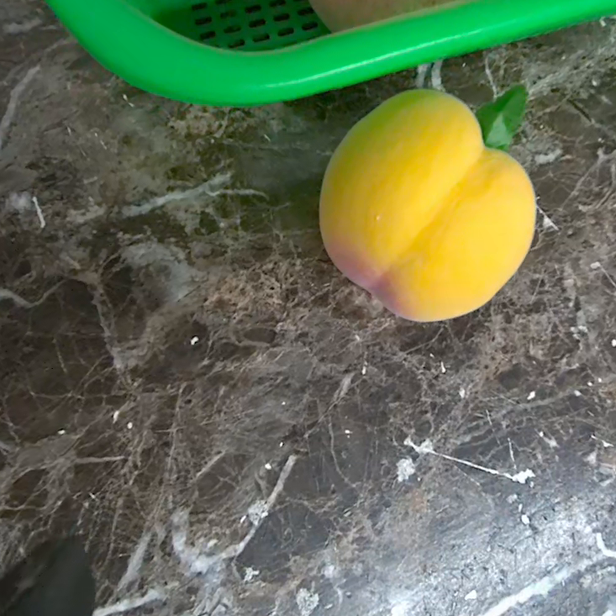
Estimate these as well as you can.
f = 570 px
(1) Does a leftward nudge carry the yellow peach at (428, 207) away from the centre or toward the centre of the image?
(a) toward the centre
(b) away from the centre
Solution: (a)
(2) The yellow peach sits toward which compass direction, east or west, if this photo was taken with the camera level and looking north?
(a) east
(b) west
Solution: (a)
